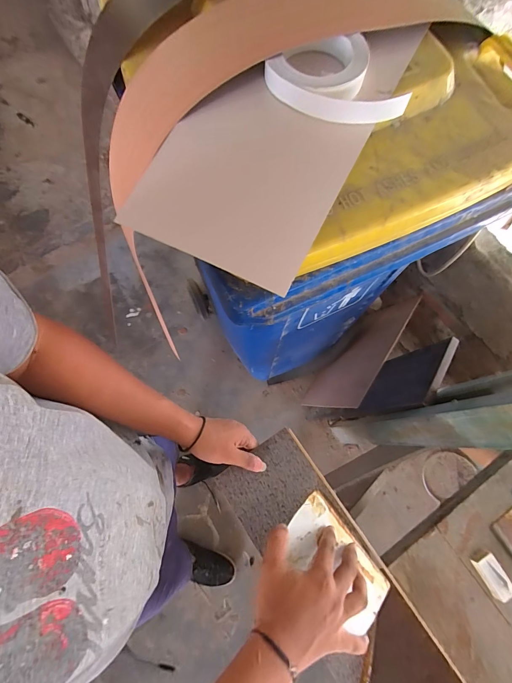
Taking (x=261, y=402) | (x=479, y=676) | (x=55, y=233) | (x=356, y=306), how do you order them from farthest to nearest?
(x=55, y=233)
(x=261, y=402)
(x=356, y=306)
(x=479, y=676)

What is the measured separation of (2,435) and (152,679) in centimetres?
132.3

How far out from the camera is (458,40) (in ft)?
1.60

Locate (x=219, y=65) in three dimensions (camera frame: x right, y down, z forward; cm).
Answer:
(-5.6, -41.8, 48.7)

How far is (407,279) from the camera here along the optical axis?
1169 millimetres

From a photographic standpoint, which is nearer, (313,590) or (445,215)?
(313,590)

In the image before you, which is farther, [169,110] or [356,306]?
[356,306]

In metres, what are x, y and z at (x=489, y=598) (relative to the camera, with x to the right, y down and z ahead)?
(0.330, 0.362, 0.454)

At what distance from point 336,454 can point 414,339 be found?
0.54 metres

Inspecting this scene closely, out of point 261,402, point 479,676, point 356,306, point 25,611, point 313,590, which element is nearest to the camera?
point 25,611

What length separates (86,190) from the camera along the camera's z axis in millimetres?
1721

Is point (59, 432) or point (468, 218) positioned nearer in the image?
point (59, 432)

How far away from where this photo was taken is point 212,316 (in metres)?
1.47

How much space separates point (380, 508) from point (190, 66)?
55.82 inches

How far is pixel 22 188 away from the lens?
157.5cm

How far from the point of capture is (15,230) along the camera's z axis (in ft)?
5.23

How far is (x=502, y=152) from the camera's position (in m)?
0.43

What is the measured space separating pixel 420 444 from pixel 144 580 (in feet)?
2.00

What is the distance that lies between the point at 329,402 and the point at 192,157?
90.6 centimetres

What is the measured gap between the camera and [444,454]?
1309mm

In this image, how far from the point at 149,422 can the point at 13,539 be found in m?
0.23

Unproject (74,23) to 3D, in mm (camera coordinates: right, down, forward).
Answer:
(-1062, -1864, 1886)

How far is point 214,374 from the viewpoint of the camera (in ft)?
4.59
